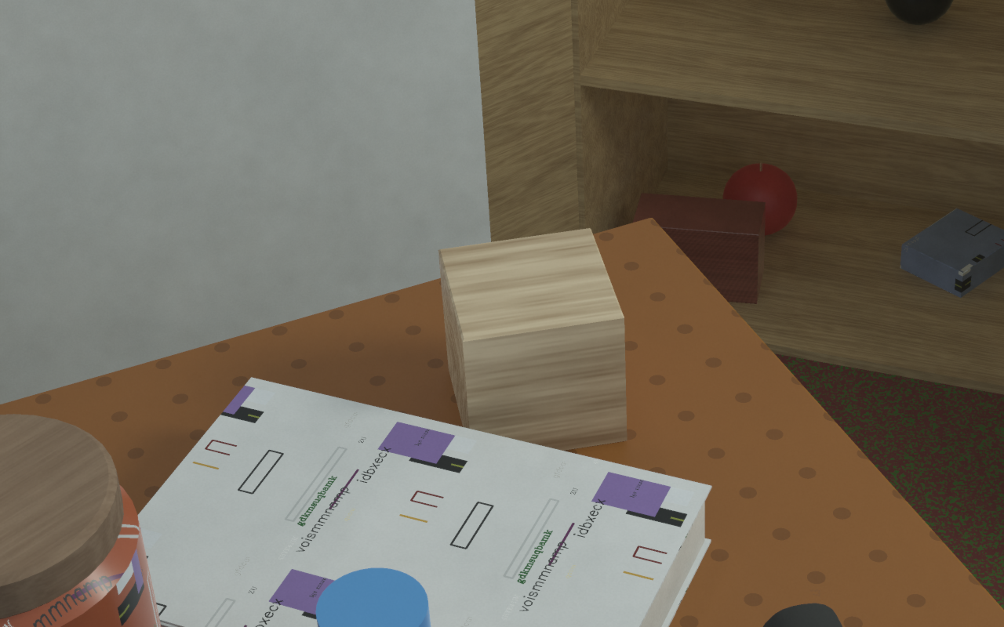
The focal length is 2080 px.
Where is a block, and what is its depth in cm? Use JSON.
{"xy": [536, 340], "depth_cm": 76.9}
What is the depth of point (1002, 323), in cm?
204.9
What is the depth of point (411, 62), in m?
1.118
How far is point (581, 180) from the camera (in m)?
2.006
